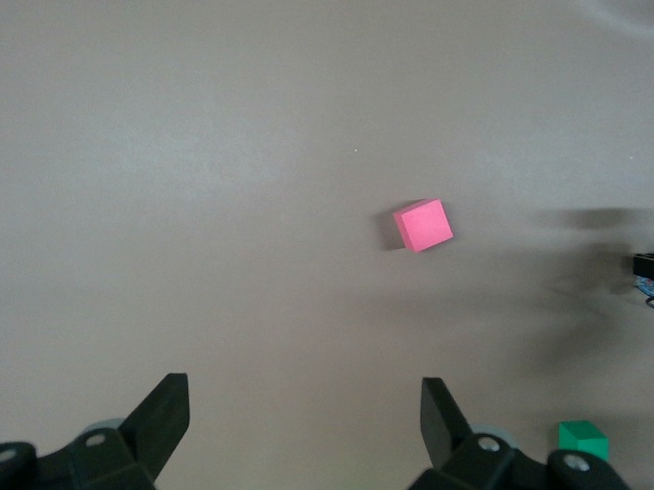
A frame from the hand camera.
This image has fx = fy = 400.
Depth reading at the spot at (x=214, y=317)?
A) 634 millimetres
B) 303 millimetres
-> A
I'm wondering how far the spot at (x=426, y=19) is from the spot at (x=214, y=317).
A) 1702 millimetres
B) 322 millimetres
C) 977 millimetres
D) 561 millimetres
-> D
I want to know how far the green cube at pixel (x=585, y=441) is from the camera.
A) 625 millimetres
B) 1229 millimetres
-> A
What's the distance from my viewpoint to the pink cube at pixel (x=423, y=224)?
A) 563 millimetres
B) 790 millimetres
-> A
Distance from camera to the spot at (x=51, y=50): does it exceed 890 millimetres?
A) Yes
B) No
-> B
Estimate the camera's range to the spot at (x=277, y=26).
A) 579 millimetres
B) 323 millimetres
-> A
